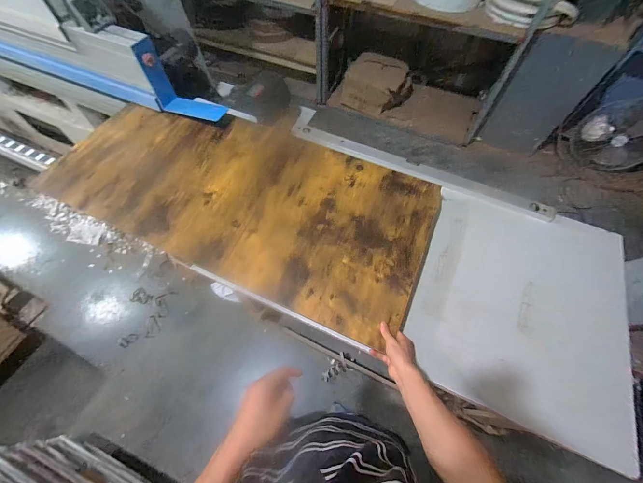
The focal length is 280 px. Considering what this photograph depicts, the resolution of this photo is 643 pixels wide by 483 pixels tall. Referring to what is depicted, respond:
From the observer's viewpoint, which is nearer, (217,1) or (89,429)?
(89,429)

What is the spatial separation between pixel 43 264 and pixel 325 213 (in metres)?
1.95

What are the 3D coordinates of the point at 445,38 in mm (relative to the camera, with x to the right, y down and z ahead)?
(761, -1243, 1693)

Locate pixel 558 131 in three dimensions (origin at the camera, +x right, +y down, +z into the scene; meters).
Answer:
(1.590, -0.739, 1.853)

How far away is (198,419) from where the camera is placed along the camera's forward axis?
1407 millimetres

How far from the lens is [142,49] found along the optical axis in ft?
2.86

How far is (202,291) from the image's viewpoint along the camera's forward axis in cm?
164.8

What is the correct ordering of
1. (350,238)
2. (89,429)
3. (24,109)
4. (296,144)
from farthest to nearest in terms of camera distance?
(24,109)
(89,429)
(296,144)
(350,238)

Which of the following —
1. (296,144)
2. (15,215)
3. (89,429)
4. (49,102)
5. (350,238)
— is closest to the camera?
(350,238)

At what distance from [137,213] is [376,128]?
194.2 centimetres

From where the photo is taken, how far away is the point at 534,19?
1.33 m

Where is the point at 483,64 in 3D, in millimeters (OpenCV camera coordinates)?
(981, -1068, 1674)

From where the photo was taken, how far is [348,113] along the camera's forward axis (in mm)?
2283

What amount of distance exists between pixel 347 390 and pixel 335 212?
101.7 cm

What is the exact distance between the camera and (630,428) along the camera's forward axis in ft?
2.21

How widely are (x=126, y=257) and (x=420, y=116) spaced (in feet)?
7.51

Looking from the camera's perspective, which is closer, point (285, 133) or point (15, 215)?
point (285, 133)

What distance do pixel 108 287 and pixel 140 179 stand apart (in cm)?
112.5

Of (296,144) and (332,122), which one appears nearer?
(296,144)

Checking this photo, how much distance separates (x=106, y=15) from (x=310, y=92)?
1472 millimetres

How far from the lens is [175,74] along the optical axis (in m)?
1.09

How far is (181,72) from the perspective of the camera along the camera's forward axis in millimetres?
1109

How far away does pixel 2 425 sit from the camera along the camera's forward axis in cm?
131.7
